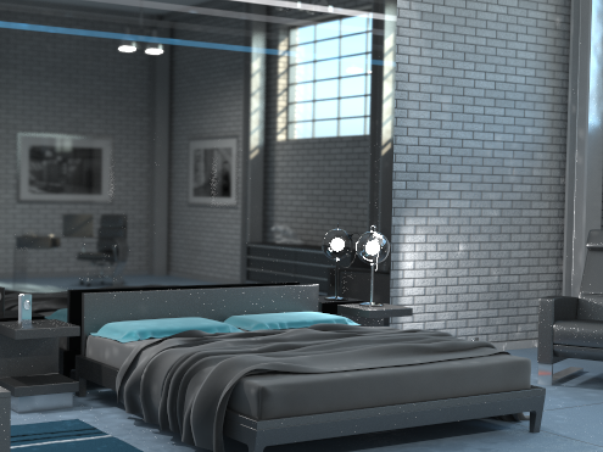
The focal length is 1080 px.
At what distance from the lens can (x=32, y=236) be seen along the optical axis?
22.5ft

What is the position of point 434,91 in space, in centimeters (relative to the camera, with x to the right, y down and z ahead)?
(108, -109, 884)

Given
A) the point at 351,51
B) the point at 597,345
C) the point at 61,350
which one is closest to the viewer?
the point at 61,350

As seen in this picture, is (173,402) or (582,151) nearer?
(173,402)

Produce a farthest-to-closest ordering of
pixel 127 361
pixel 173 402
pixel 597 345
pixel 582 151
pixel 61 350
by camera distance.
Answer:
pixel 582 151
pixel 597 345
pixel 61 350
pixel 127 361
pixel 173 402

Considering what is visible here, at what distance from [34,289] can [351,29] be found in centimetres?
309

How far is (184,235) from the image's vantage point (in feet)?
24.5

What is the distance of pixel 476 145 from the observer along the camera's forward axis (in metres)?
9.13

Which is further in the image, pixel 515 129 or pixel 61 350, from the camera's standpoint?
pixel 515 129

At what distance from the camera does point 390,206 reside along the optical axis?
27.7ft

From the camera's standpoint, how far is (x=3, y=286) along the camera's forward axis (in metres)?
6.77

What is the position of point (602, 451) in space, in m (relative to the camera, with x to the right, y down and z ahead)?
(1.59, 1.19, 5.72)

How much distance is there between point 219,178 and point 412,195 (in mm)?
1878

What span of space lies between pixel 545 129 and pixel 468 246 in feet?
4.39

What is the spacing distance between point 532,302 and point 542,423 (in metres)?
3.26

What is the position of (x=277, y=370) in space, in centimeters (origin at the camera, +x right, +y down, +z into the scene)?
(-13, 74, 551)

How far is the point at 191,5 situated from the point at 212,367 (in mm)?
2927

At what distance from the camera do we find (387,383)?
5.56 meters

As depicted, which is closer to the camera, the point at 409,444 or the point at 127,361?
the point at 409,444

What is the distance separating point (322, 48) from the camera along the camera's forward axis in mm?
8039

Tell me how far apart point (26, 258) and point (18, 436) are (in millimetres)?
1481

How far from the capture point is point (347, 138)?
8200 mm

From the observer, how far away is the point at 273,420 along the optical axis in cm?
511
